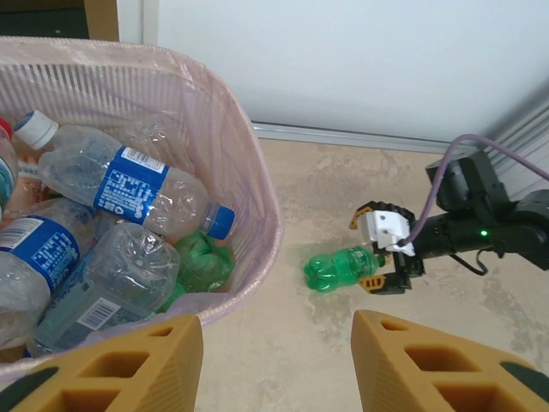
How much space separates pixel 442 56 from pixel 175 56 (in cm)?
63.1

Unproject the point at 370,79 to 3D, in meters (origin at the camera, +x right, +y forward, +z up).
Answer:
(0.219, 0.735, 0.274)

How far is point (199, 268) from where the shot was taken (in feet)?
0.990

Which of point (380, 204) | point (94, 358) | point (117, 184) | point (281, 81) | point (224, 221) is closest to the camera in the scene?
point (94, 358)

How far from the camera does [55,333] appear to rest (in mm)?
223

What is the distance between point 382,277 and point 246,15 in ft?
1.586

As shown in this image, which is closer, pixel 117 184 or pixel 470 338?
pixel 117 184

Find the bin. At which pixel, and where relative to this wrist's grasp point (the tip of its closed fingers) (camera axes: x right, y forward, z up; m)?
[249, 171], offset (-0.019, 0.192, 0.062)

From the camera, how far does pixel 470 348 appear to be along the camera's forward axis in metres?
0.068

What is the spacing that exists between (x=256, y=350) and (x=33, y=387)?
1.516 ft

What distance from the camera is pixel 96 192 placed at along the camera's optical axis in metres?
0.262

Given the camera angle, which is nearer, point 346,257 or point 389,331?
point 389,331

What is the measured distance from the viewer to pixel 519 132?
2.907 ft

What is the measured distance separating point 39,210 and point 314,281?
1.309 feet

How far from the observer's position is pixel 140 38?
578 millimetres

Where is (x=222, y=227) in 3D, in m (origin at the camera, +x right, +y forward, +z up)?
(-0.043, 0.301, -0.021)

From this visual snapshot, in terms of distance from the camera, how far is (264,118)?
793mm

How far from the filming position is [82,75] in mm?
298
